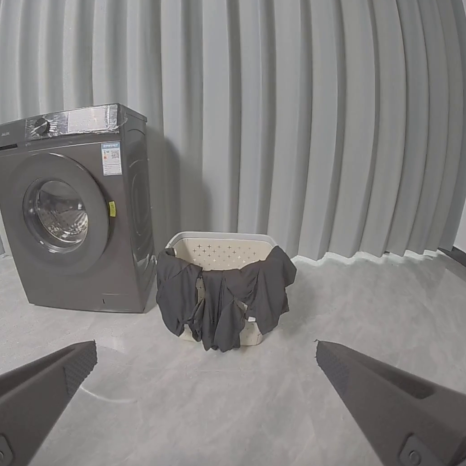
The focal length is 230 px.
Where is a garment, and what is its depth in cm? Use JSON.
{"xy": [253, 290], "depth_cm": 66.3}
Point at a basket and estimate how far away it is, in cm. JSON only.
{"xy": [208, 249], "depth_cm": 95.2}
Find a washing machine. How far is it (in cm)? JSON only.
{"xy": [70, 172], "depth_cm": 73.1}
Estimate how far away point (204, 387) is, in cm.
64.6
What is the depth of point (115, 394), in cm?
60.5
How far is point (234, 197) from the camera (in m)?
1.294
